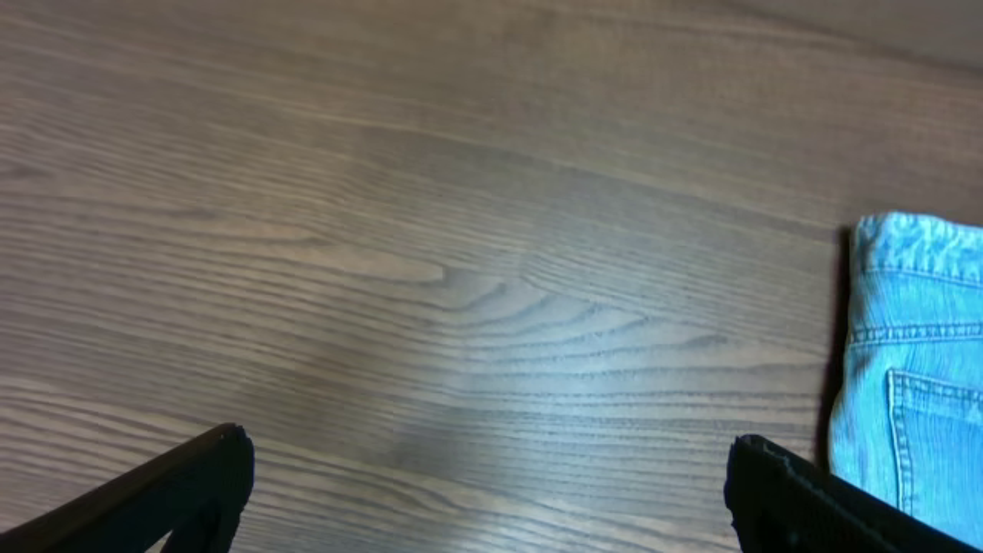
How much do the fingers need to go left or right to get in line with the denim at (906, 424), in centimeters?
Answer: 25.5 centimeters right, approximately.
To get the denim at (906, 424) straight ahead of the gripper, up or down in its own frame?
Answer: You'd move down.
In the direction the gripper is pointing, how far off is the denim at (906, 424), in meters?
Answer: That'd be 0.163 meters.
